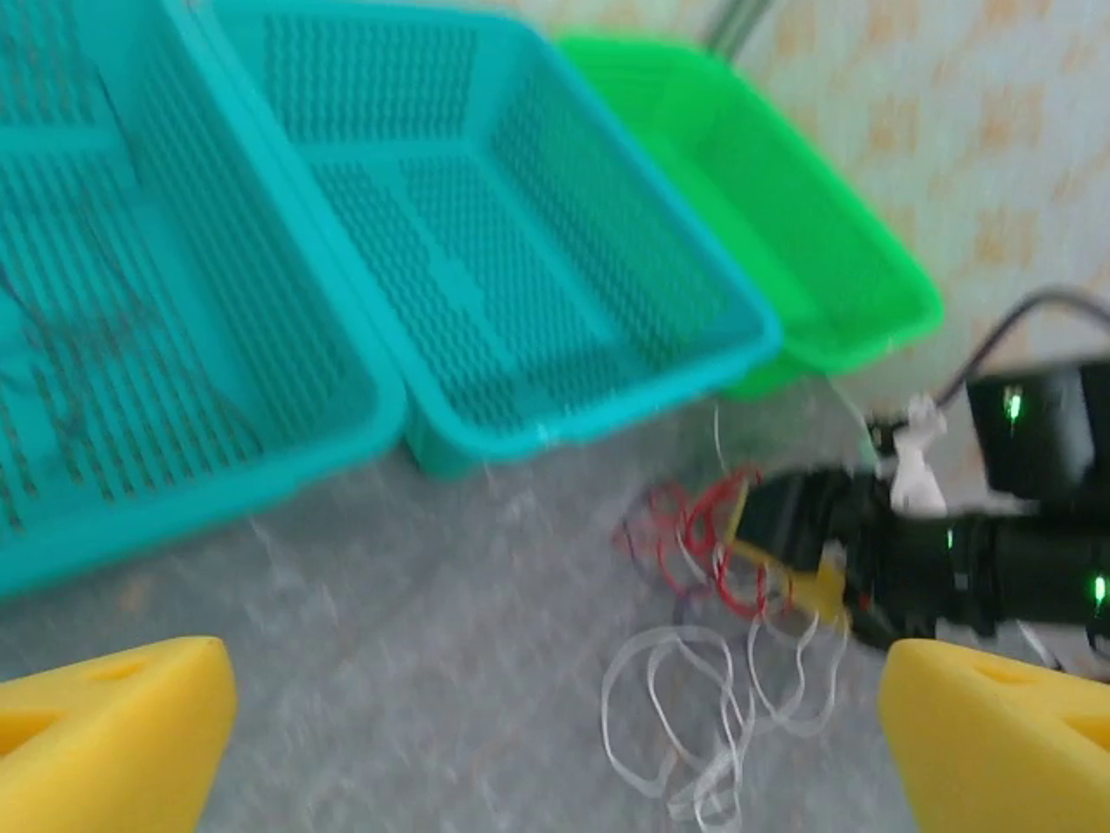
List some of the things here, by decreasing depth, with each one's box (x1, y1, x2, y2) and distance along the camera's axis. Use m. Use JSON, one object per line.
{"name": "green plastic basket", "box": [560, 33, 944, 397], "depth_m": 0.648}
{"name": "teal plastic basket", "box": [194, 0, 780, 476], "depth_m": 0.528}
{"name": "teal plastic basket", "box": [0, 0, 406, 597], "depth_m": 0.375}
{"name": "white cable", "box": [600, 618, 848, 833], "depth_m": 0.364}

